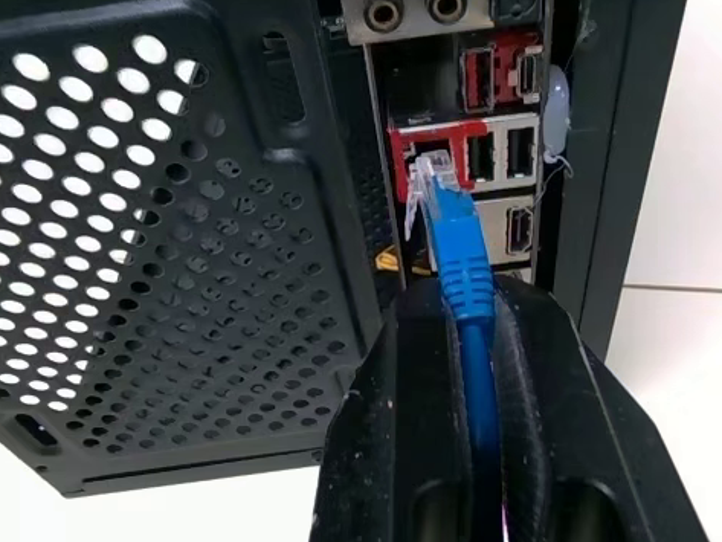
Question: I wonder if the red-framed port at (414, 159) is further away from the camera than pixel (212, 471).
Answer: No.

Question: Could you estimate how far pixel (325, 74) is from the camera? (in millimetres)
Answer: 113 mm.

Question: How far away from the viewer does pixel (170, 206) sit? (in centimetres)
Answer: 13.1 cm.

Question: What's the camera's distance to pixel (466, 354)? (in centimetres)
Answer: 8.0 cm.

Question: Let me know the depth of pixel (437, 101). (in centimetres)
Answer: 12.4 cm.

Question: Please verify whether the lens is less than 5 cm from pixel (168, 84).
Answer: No.

